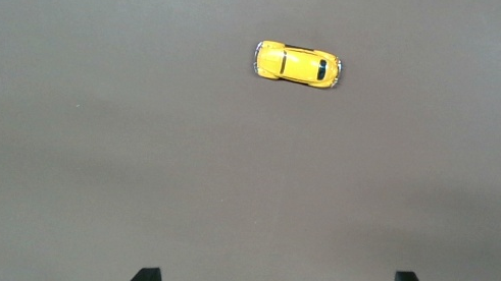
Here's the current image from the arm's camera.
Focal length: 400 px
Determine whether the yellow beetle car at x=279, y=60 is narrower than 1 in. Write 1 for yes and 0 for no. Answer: 0
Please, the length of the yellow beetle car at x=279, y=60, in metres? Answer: About 0.113 m.
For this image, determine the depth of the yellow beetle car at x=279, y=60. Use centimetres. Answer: About 50.2 cm.
